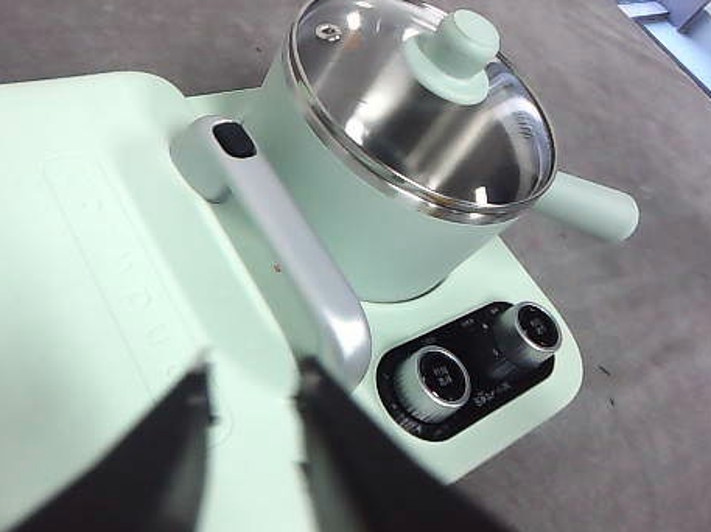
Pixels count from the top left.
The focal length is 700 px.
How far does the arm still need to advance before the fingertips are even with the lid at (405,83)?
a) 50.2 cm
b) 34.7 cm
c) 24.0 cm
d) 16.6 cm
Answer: c) 24.0 cm
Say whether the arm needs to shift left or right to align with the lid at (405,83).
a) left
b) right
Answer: b) right
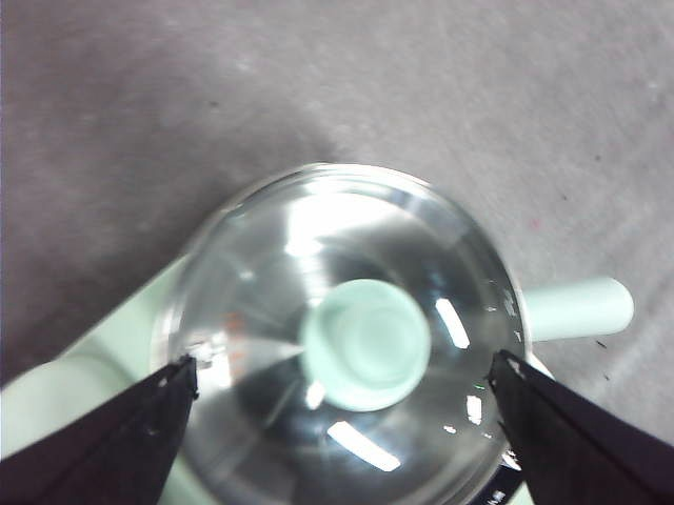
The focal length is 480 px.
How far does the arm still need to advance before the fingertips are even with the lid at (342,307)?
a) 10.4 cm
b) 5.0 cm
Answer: b) 5.0 cm
